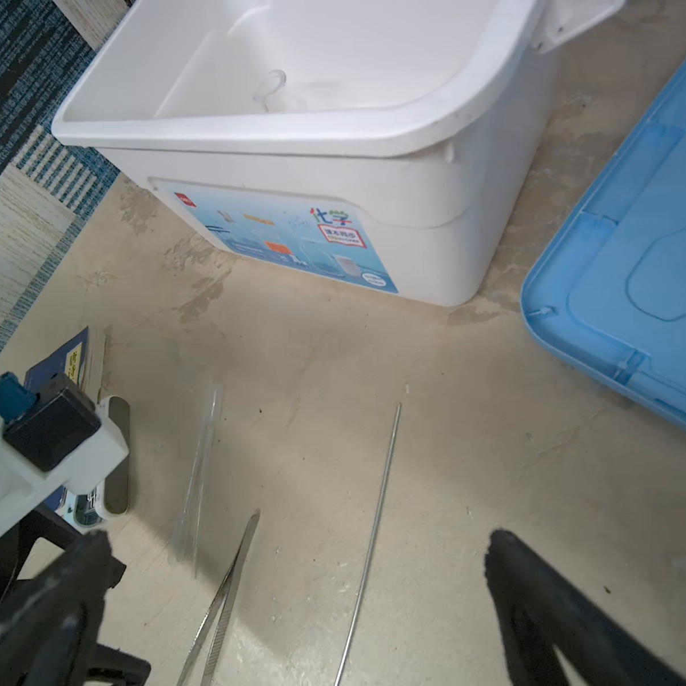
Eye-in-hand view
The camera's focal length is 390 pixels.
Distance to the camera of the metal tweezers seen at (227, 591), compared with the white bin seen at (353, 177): farther.
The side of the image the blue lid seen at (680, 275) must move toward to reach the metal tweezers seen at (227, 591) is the left.
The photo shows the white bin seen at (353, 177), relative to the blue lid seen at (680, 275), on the left.
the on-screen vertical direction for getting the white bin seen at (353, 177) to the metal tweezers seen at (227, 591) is down
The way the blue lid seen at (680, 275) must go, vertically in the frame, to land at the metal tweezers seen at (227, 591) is down.
